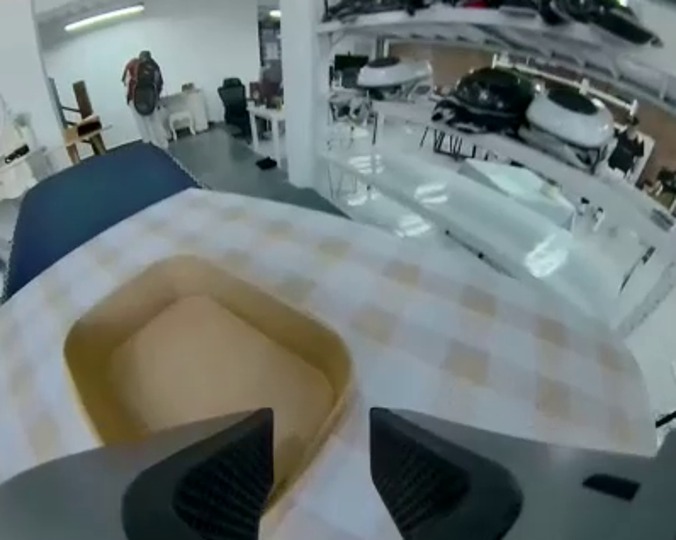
Prompt: What is the distance between the camera and pixel column 118, row 111?
[A] 300.2 cm
[B] 643.8 cm
Response: [A]

Prompt: Pixel column 369, row 202 or pixel column 265, row 138: which one is farther away from the camera?
[A] pixel column 369, row 202
[B] pixel column 265, row 138
Response: [B]

Prompt: please estimate depth for pixel column 325, row 221
[A] 16.4 cm
[B] 28.9 cm
[C] 50.8 cm
[D] 9.3 cm
Response: [B]

Prompt: Guess how far pixel column 208, row 226 is from the lens.
[A] 14.2 cm
[B] 26.8 cm
Response: [B]

Prompt: Which of pixel column 106, row 287 and pixel column 84, row 257 is at the front, depth-wise?
[A] pixel column 106, row 287
[B] pixel column 84, row 257
Response: [A]

Prompt: Not the pixel distance, the real one: how far is pixel column 118, row 111 from pixel column 106, row 287?
[A] 511.3 cm
[B] 1016.6 cm
Response: [A]

